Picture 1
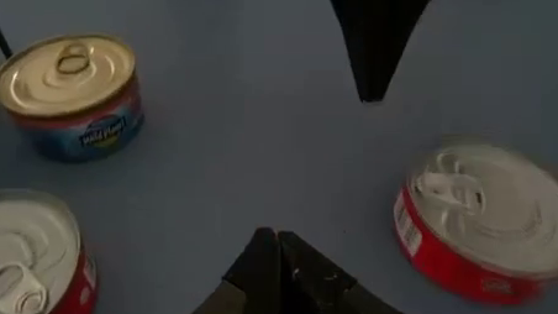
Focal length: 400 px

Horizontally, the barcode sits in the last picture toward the right.
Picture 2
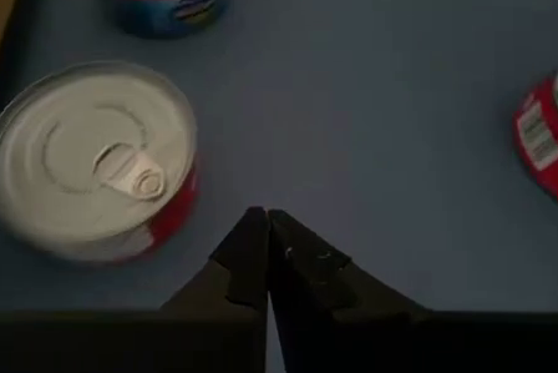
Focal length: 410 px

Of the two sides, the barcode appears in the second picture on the right.
